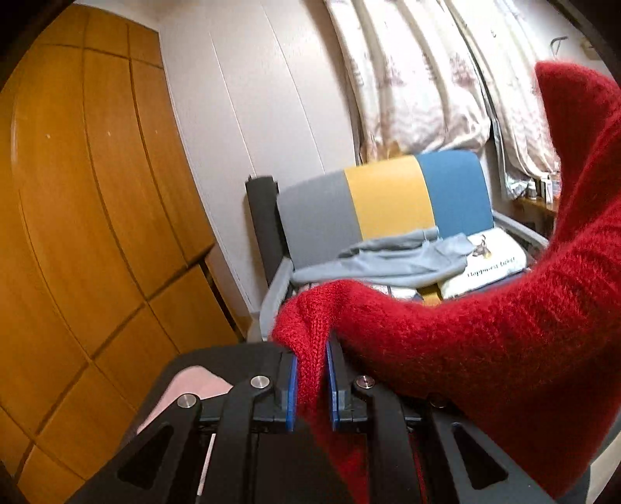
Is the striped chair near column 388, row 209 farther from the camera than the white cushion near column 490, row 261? yes
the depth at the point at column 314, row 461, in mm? 327
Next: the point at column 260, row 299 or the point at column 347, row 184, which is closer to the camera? point at column 347, row 184
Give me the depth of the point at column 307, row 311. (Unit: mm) 113
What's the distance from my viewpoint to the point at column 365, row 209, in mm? 1105
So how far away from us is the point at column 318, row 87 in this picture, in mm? 1058
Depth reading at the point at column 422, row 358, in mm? 65
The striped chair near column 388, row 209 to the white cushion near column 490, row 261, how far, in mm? 538
